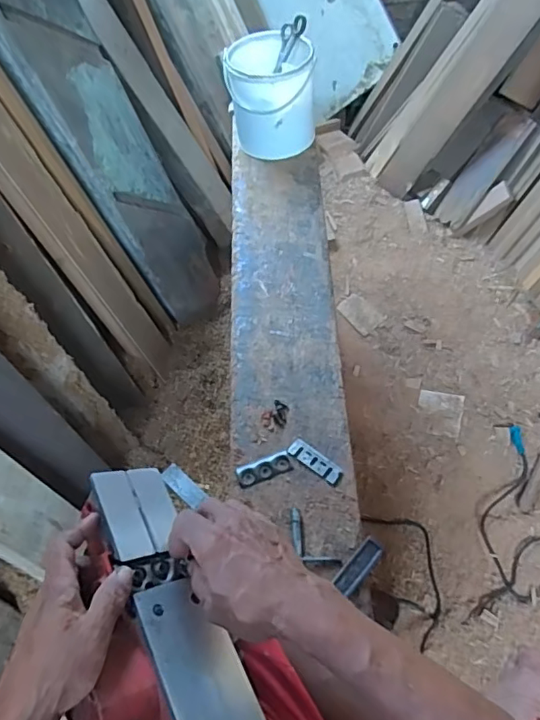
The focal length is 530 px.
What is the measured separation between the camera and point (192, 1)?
5.112 feet

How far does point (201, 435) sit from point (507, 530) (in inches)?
30.49

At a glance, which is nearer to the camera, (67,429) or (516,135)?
(67,429)

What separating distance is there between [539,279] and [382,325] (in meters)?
0.49

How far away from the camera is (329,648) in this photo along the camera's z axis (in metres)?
0.38

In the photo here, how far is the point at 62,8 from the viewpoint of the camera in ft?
3.45

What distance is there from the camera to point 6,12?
98.0 centimetres

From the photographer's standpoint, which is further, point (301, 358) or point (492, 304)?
point (492, 304)

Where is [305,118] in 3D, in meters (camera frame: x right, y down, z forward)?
(0.074, -0.506, 1.103)

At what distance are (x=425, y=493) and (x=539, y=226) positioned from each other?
2.899ft

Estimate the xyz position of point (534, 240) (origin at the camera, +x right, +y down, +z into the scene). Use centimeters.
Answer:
(80.8, -36.4, 160.8)

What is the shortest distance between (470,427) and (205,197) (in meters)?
1.00

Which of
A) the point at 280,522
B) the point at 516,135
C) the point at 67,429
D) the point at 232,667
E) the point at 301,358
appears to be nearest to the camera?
the point at 232,667

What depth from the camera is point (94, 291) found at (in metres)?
1.25

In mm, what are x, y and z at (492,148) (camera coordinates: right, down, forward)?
(711, -677, 1684)

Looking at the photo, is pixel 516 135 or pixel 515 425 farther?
pixel 516 135

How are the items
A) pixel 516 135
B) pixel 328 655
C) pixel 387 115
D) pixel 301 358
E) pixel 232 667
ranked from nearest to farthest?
pixel 328 655 → pixel 232 667 → pixel 301 358 → pixel 516 135 → pixel 387 115

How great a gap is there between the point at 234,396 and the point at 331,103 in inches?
61.75

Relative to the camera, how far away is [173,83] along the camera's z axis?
146.1 cm

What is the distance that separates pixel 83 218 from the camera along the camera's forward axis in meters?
1.21

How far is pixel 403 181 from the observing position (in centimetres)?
181.1

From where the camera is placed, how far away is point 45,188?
112.4cm

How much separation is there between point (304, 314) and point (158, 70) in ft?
3.10
